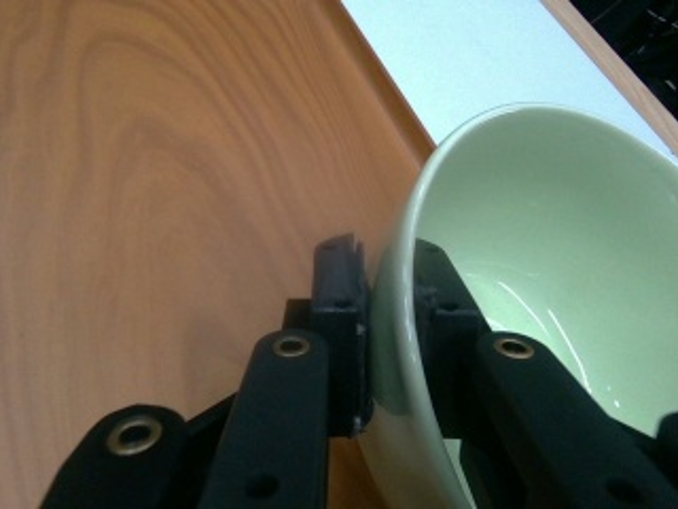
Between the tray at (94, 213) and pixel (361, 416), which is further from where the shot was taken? The tray at (94, 213).
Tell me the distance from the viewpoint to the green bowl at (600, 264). 16.6 cm.
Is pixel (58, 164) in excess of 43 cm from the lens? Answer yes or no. No.
